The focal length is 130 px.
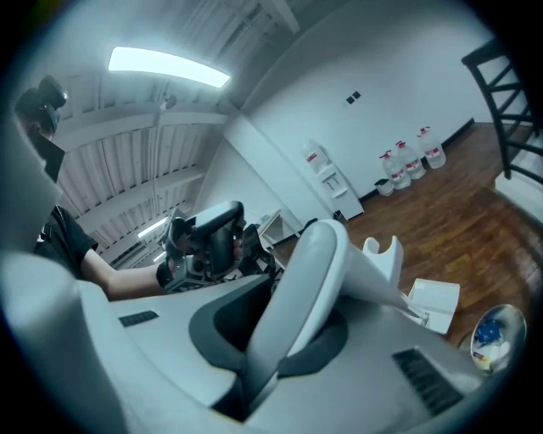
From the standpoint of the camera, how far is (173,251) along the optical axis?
7.46 inches

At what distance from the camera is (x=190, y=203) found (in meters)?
3.842

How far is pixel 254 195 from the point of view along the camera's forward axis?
269.3 centimetres

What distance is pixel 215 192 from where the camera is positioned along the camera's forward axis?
313.5cm

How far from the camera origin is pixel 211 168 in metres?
2.784

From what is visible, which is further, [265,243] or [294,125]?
[265,243]

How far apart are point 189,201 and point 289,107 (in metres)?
3.927

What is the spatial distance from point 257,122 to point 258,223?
79.07 inches

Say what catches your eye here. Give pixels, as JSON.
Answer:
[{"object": "round bin", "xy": [494, 339]}]

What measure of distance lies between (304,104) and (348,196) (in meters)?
1.501

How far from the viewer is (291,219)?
8.602 feet

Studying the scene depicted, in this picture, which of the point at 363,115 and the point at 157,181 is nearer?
the point at 363,115

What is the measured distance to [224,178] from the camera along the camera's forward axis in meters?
2.794

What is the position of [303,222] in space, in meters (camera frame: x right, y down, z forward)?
(0.583, 0.149, 2.359)

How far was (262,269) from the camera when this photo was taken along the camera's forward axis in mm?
1441

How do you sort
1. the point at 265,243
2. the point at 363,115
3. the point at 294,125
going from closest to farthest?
the point at 363,115, the point at 294,125, the point at 265,243

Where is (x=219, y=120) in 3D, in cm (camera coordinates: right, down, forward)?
(-92.1, -163.6, 183.6)

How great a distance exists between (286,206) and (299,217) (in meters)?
0.316
